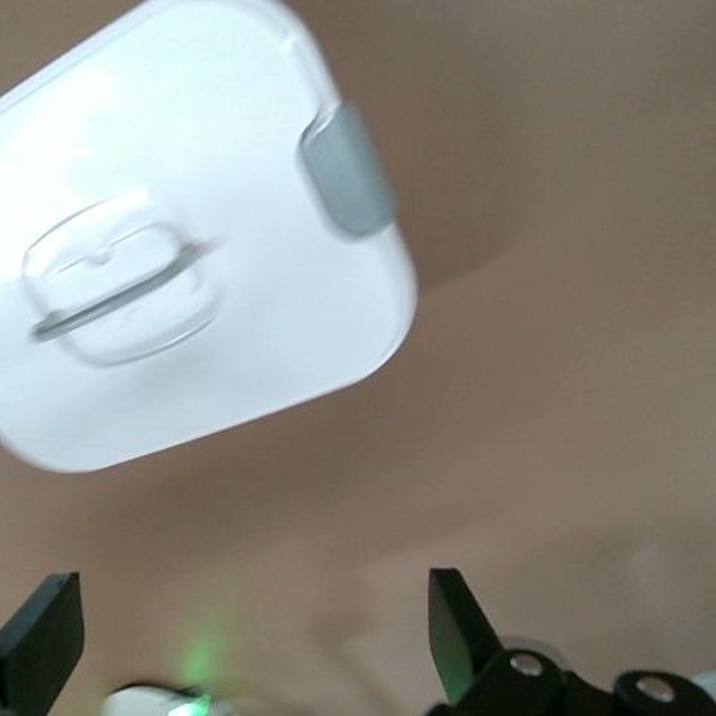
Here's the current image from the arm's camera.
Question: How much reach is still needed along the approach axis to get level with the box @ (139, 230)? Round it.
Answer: About 20 cm

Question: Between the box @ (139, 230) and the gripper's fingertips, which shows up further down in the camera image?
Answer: The gripper's fingertips

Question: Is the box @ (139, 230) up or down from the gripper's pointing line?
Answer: Up

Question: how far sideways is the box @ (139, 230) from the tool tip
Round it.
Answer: Left 8 cm

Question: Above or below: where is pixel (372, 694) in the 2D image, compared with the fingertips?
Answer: Below

